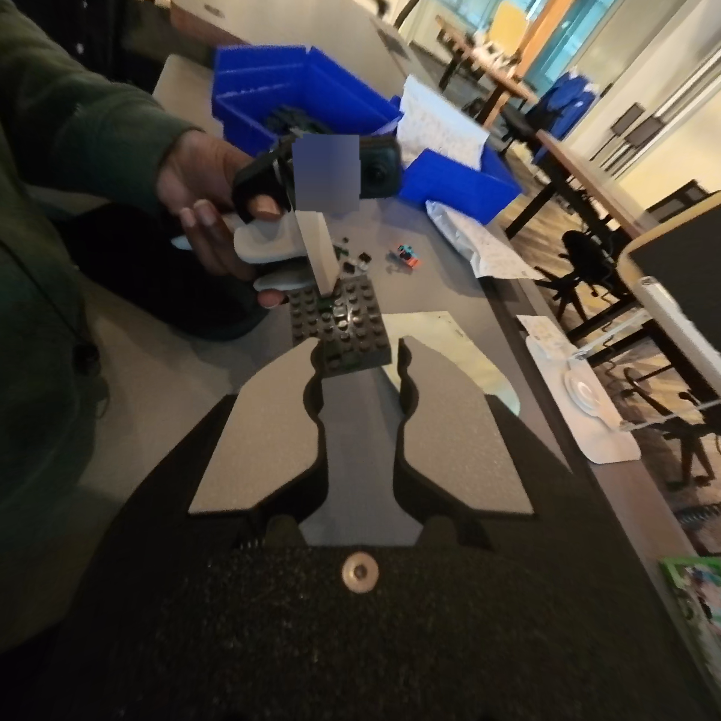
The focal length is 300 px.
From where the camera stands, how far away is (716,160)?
3328mm

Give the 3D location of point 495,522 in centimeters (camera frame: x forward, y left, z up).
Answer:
(6.1, -2.7, -3.2)

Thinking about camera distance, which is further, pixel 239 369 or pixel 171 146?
pixel 239 369

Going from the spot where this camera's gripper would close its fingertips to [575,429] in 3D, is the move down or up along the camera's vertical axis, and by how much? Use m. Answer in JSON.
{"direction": "down", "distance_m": 0.113}

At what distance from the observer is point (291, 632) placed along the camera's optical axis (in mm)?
43

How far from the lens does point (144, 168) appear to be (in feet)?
0.73

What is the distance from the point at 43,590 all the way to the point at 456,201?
2.589ft

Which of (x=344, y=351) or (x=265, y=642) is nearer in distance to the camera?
(x=265, y=642)

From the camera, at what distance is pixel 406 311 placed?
438mm

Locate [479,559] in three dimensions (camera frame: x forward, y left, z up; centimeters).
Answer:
(5.1, -2.0, -3.4)

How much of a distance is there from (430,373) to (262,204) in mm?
146

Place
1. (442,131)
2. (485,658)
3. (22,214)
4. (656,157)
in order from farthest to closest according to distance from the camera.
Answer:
(656,157) > (442,131) > (22,214) > (485,658)

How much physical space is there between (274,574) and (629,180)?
5.91m

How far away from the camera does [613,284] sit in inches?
64.20

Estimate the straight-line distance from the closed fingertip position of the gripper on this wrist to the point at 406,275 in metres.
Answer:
0.38

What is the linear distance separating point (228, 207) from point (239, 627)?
0.813 feet

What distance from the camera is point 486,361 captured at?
16.80 inches

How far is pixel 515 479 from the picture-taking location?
0.07 metres

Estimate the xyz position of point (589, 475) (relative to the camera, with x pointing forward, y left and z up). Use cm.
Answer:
(42.0, -31.7, -15.9)

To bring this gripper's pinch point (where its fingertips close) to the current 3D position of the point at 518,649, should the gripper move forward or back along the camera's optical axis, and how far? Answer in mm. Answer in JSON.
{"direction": "back", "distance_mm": 102}

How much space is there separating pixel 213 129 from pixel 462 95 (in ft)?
19.61

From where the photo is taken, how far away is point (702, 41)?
3362 mm

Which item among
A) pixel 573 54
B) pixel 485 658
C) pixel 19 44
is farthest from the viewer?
pixel 573 54

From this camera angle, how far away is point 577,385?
51.2cm

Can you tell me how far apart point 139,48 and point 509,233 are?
245.0cm

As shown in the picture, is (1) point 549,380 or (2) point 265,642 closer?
(2) point 265,642

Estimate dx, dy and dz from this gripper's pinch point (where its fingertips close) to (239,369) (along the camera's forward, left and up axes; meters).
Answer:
(0.142, 0.114, -0.017)
